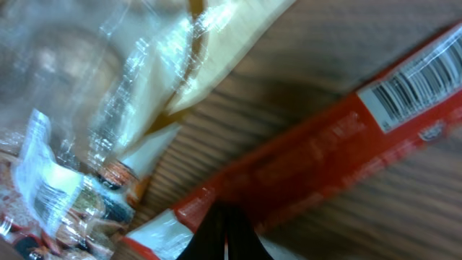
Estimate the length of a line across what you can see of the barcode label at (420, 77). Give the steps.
Physical size ≈ 1.6 cm
Endpoints: (410, 61), (437, 104)
Size in the image = sqrt((437 - 410)^2 + (104 - 61)^2) = 51 px
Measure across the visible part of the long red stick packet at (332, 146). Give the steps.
Physical size ≈ 2.8 cm
Endpoints: (314, 117), (355, 182)
Size in the image = sqrt((355 - 314)^2 + (182 - 117)^2) = 77 px
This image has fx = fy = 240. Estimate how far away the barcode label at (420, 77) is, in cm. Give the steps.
Depth = focal length * physical size / size in the image = 240 * 1.6 / 51 = 7.5 cm
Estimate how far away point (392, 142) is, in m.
0.080
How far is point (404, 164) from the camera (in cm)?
8.2
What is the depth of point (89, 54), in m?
0.100
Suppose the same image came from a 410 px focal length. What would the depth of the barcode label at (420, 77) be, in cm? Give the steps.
Depth = focal length * physical size / size in the image = 410 * 1.6 / 51 = 12.9 cm
